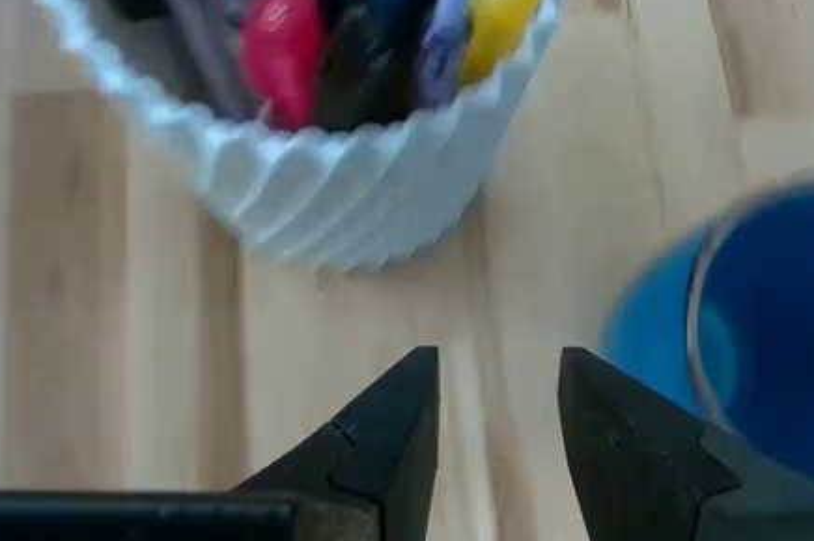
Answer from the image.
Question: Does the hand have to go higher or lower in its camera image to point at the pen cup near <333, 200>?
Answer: up

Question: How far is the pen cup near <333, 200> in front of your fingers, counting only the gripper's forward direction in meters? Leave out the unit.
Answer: 0.050

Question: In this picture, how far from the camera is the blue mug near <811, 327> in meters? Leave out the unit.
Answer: 0.207

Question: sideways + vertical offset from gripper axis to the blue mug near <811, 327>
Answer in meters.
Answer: right 0.113, then down 0.034

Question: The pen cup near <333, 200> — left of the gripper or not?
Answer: Yes

